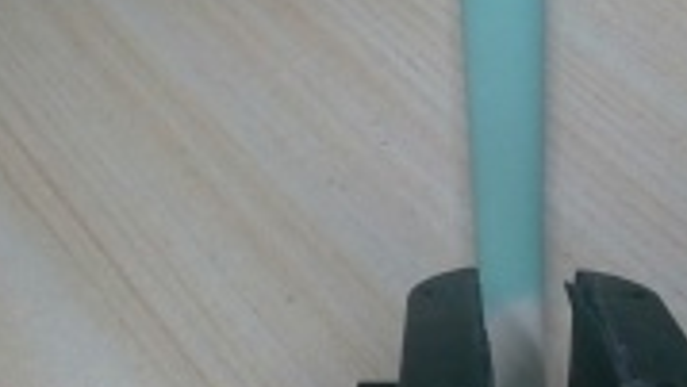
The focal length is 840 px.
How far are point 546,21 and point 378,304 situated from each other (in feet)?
0.202

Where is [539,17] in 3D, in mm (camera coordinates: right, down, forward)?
(35, -31, 149)

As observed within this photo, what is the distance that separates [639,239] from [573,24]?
0.145 feet

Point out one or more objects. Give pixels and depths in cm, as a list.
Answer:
- teal handle (508, 78): 14.2 cm

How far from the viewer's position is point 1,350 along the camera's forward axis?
135 millimetres

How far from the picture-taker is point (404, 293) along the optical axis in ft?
0.418

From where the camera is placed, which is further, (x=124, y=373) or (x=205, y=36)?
(x=205, y=36)

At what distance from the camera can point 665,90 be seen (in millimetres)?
138

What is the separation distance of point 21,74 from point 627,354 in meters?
0.129

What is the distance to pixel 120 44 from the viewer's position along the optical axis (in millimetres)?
165

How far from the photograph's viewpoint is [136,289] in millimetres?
137

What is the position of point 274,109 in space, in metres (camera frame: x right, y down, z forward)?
(-0.011, -0.014, 0.150)

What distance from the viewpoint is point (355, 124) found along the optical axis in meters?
0.146

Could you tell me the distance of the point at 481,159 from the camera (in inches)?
5.31

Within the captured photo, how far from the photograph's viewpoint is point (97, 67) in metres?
0.163

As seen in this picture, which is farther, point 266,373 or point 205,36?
point 205,36

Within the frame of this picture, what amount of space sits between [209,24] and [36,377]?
7.1 cm

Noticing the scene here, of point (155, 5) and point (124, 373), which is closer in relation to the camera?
point (124, 373)
